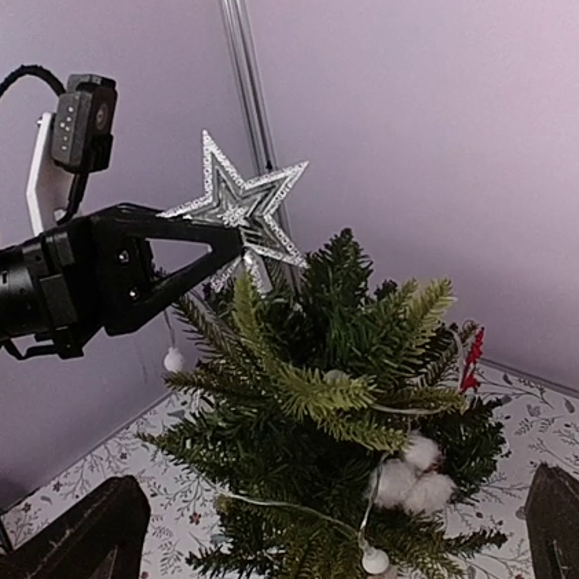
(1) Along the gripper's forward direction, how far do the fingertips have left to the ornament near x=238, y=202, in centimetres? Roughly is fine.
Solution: Around 17 centimetres.
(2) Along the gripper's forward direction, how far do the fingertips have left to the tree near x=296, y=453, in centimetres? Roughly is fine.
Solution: Around 11 centimetres.
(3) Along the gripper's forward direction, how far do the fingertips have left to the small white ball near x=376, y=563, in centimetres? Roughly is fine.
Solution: Around 7 centimetres.
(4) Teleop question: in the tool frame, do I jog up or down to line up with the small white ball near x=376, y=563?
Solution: Down.
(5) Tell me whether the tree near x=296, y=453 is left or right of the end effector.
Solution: Left.
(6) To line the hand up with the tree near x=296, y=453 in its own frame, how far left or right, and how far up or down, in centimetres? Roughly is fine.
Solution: Left by 2 centimetres and down by 11 centimetres.
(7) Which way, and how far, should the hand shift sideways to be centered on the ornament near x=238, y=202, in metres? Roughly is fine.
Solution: Left by 0.05 metres.
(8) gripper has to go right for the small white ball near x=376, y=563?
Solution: Yes.
